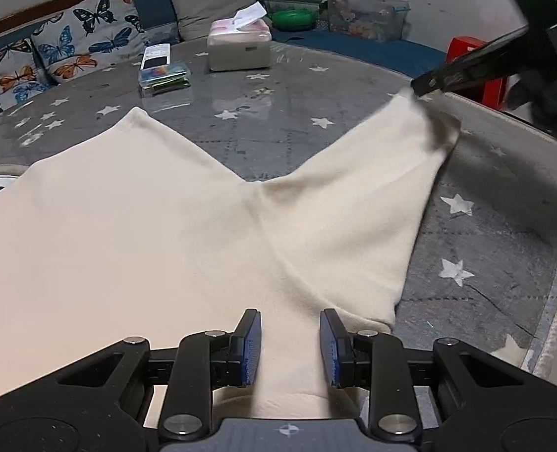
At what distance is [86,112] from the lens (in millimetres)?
398

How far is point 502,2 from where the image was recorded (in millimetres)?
1401

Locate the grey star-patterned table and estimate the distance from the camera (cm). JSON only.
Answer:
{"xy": [486, 257], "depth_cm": 20.7}

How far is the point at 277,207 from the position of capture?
223mm

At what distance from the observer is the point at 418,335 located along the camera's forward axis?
169mm

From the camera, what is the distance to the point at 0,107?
4.092ft

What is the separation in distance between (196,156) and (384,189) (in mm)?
144

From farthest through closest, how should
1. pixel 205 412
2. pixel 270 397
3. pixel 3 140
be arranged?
pixel 3 140 → pixel 270 397 → pixel 205 412

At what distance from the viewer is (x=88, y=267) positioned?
0.20 meters

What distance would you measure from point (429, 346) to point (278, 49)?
21.39 inches

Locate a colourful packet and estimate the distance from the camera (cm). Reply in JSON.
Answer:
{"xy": [164, 76], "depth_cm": 41.7}

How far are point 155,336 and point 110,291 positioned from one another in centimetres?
4.4

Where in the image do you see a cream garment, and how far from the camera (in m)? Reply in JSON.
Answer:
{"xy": [139, 237], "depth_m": 0.217}

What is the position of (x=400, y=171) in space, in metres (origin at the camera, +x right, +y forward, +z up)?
(0.086, 0.250, 0.039)

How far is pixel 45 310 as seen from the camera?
0.17 m

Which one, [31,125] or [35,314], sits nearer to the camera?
[35,314]

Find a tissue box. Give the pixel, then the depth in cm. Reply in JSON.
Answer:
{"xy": [239, 42], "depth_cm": 45.3}

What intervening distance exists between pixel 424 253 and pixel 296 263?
0.267 feet

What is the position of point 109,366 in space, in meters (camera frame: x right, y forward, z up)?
(-0.044, 0.084, -0.036)

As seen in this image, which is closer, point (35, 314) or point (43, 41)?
point (35, 314)

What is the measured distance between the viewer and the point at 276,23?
80.42 inches
